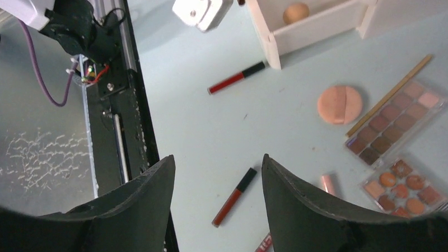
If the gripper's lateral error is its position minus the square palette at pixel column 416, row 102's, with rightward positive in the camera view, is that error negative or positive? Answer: negative
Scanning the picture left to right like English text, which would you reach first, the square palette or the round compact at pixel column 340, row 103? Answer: the round compact
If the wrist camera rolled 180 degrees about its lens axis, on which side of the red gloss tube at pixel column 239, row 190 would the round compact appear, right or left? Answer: left
